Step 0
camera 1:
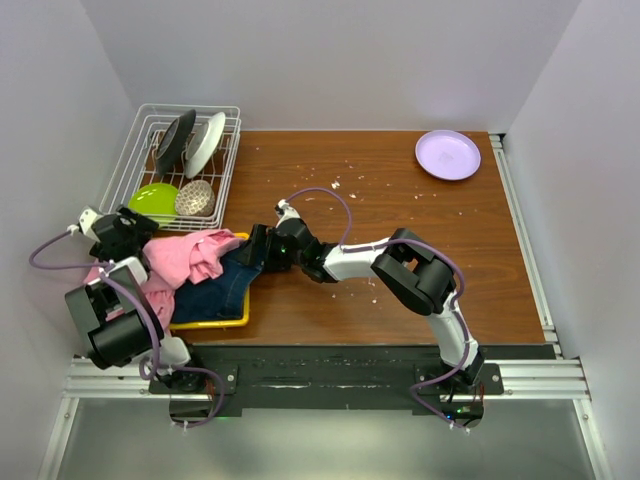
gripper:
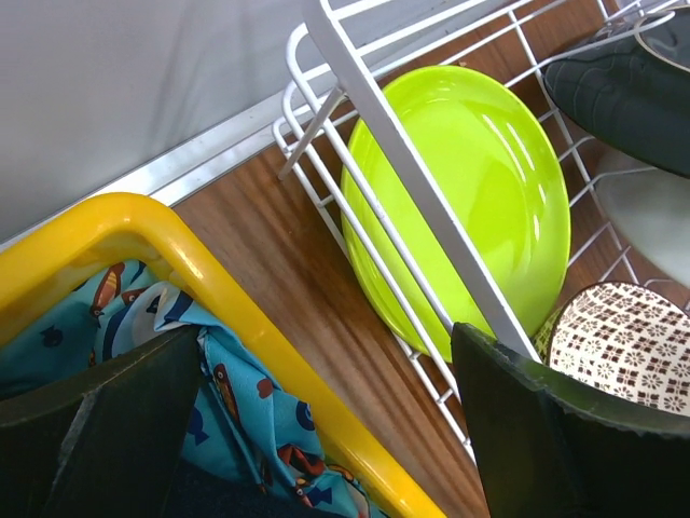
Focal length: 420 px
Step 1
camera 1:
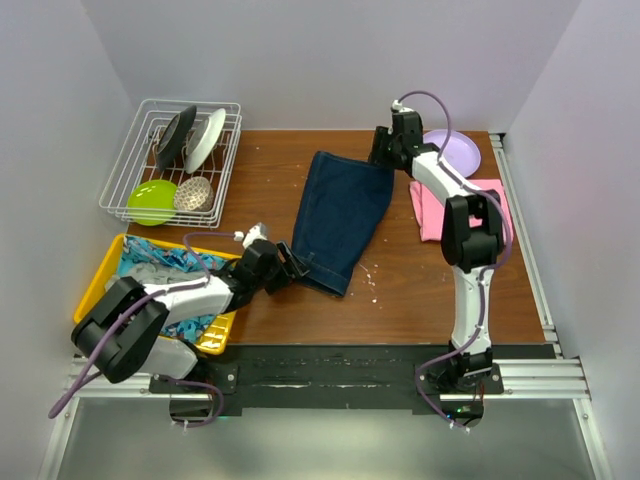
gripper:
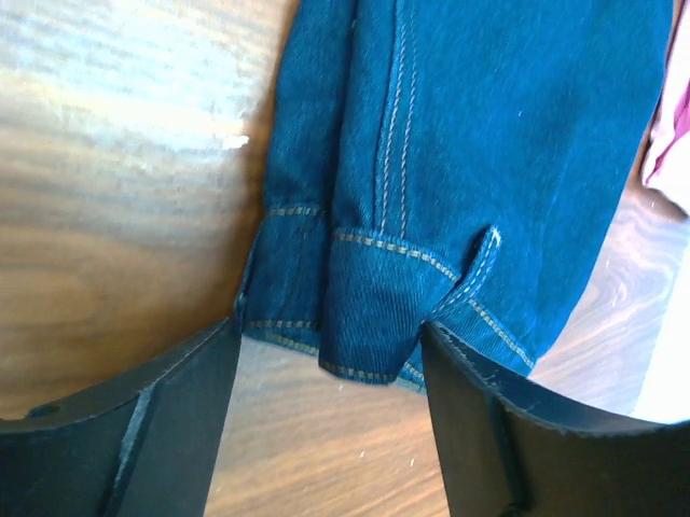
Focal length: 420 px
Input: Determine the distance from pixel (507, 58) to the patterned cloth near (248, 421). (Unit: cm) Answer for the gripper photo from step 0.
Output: 29.9 centimeters
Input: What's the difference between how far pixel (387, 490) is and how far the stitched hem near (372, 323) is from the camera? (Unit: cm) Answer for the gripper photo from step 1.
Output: 11.3 centimeters
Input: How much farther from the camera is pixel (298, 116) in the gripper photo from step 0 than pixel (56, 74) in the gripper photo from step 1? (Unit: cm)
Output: 11.4 centimeters
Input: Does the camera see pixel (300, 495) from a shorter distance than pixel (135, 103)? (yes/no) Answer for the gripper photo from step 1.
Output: no
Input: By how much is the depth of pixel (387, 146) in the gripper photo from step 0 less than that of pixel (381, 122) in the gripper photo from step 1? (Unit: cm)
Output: 2.2 centimeters
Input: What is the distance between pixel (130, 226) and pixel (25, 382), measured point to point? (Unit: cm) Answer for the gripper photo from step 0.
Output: 6.5 centimeters
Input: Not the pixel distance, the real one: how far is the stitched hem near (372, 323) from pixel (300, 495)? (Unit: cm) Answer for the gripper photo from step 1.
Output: 11.7 centimeters
